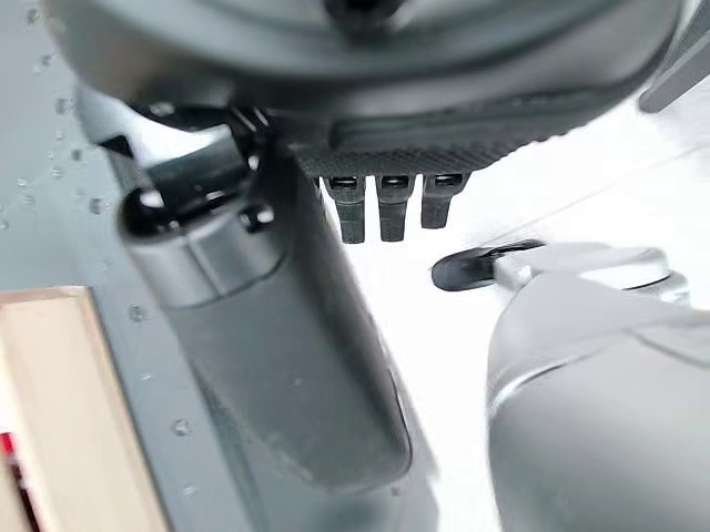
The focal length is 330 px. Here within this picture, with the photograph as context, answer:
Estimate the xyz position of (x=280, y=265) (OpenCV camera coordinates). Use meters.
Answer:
(-0.013, -0.002, 0.059)

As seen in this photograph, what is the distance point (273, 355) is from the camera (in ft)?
0.220

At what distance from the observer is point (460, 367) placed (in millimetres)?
588

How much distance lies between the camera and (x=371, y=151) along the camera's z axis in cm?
7.0

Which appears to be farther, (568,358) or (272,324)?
(568,358)

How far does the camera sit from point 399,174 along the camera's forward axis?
0.313 ft

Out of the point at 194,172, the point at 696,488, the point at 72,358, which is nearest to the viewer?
the point at 194,172

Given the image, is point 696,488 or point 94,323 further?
point 94,323

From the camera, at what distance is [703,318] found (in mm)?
94

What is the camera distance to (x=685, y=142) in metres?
0.500

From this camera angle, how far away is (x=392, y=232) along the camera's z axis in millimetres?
171

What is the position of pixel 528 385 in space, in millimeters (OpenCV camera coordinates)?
(47, 30, 89)

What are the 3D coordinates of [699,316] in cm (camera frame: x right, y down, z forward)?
(10.1, 1.3, 9.6)

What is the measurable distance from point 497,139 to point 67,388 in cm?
31.7

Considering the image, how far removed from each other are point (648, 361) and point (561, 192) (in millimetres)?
556

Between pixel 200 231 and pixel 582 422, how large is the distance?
85mm

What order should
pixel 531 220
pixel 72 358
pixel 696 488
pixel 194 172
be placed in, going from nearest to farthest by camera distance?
pixel 194 172 < pixel 696 488 < pixel 72 358 < pixel 531 220

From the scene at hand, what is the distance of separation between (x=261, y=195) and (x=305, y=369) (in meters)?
0.038

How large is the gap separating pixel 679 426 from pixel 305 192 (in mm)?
85

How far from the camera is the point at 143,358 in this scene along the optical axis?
0.262m

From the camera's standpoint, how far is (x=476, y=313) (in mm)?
576

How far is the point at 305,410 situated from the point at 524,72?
7.6 cm

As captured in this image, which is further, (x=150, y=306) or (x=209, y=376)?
(x=150, y=306)
